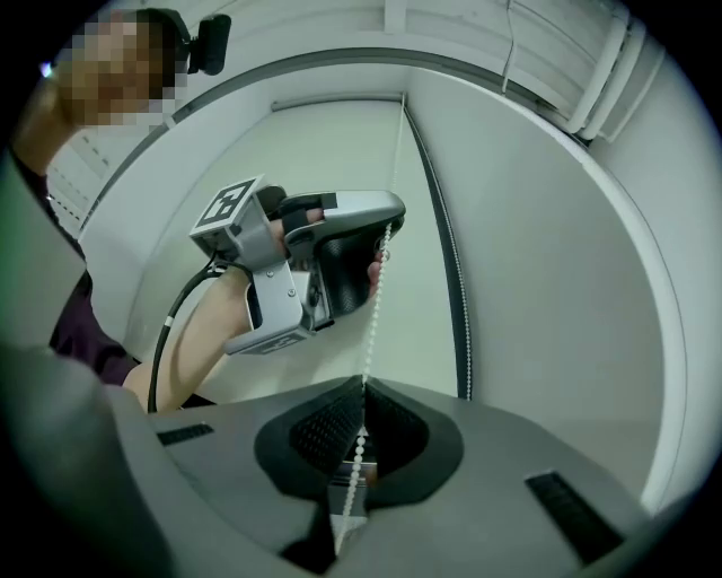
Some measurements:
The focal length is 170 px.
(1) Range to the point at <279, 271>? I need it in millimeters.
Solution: 118 mm
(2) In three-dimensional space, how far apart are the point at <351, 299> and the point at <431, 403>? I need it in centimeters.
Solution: 11.0 cm
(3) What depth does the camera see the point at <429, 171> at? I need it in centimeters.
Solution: 41.6 cm
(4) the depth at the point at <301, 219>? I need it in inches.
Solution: 5.1 in
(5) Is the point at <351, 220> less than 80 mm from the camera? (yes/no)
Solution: No
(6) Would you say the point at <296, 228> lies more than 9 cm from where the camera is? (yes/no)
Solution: Yes
